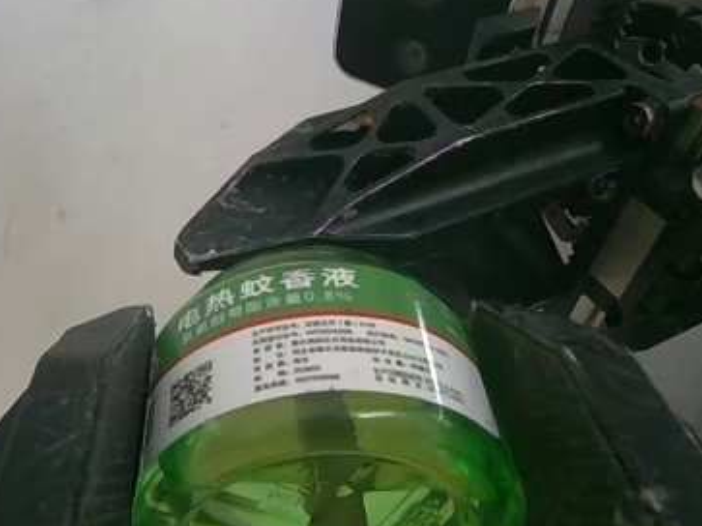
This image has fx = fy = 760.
Q1. At what distance from the camera does the spot at x=277, y=393 appear? Tell me briefly.
A1. 7.1 centimeters.

Q2. At what distance from the camera does the spot at x=525, y=347 appear? Tell me briefly.
A2. 8.3 centimeters.

Q3. At what distance from the camera does the spot at x=420, y=130 appear? Tell me briefly.
A3. 10.7 centimeters.

